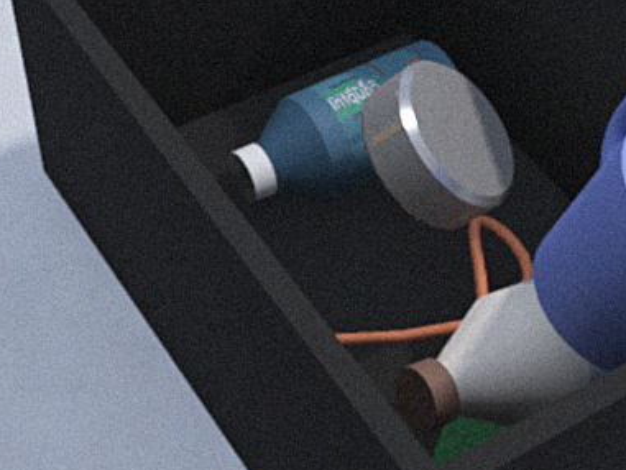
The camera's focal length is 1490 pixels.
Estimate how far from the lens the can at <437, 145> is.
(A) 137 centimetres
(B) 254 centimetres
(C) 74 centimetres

C

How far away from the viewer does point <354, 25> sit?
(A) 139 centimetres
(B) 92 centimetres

B

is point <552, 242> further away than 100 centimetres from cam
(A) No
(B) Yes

A

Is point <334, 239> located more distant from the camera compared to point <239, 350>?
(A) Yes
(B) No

A

